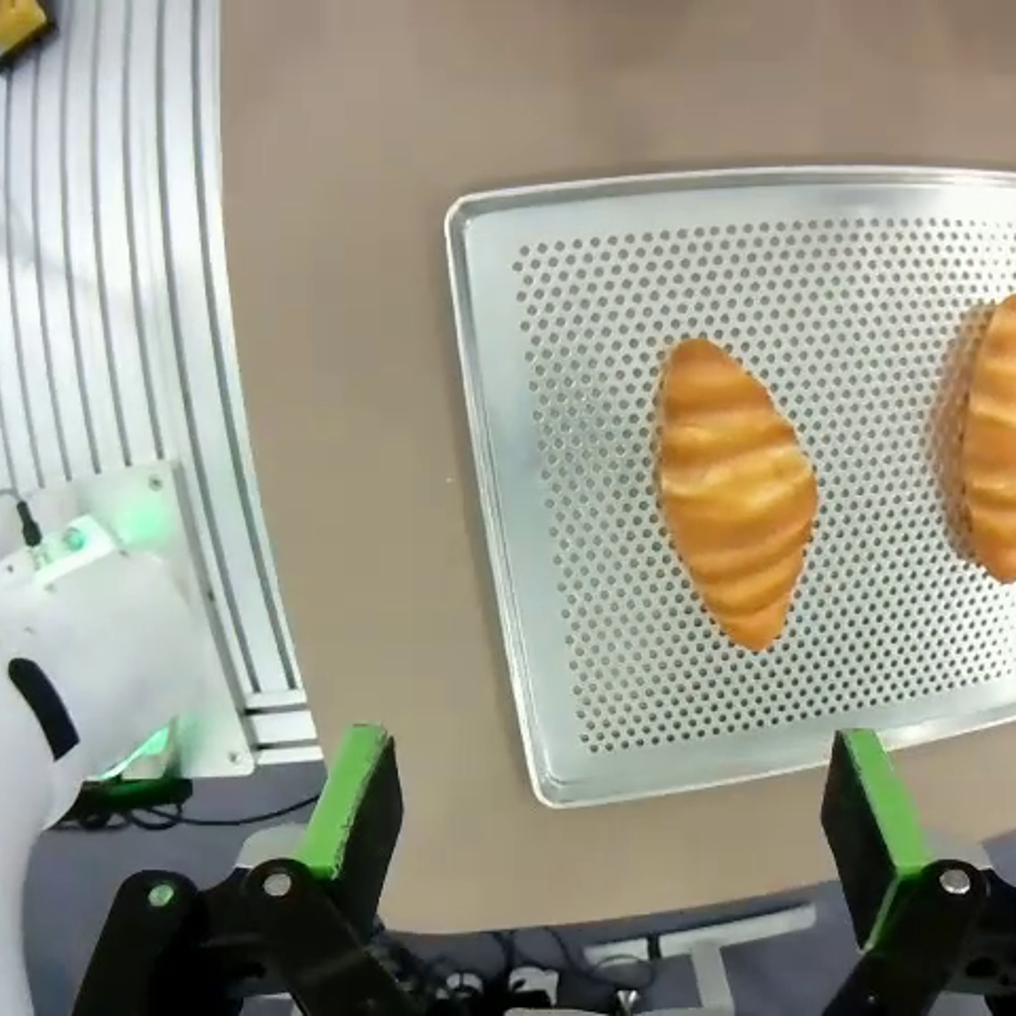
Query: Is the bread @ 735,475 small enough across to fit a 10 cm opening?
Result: Yes.
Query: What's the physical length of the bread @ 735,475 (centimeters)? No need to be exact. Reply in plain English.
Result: It measures roughly 13 cm.
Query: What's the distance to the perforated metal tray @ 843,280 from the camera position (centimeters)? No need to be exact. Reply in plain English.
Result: Roughly 35 cm from the viewpoint.
